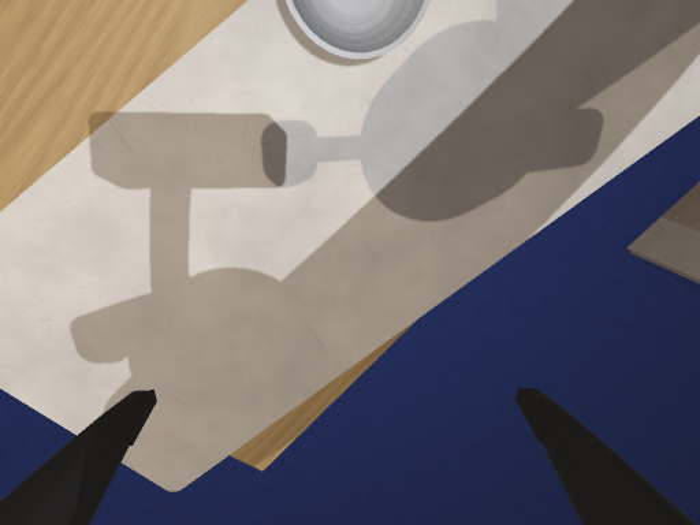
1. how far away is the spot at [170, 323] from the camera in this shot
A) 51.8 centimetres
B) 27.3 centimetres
B) 27.3 centimetres
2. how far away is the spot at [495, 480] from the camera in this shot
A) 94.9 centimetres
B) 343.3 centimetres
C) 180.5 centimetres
C) 180.5 centimetres
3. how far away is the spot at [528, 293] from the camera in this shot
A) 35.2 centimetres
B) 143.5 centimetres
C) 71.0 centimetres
B) 143.5 centimetres
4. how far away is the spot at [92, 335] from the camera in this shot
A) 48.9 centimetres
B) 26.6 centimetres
B) 26.6 centimetres
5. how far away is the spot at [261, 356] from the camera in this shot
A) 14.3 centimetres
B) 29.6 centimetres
B) 29.6 centimetres
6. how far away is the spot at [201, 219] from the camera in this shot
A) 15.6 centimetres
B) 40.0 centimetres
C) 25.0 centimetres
C) 25.0 centimetres
